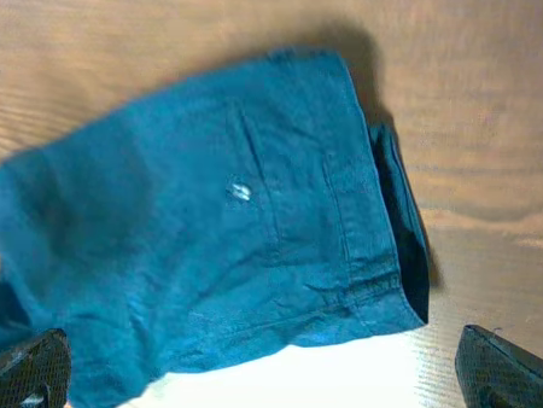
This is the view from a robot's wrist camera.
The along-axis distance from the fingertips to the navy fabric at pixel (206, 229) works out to twenty-five centimetres.
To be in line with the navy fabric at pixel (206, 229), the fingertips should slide five centimetres to the left.
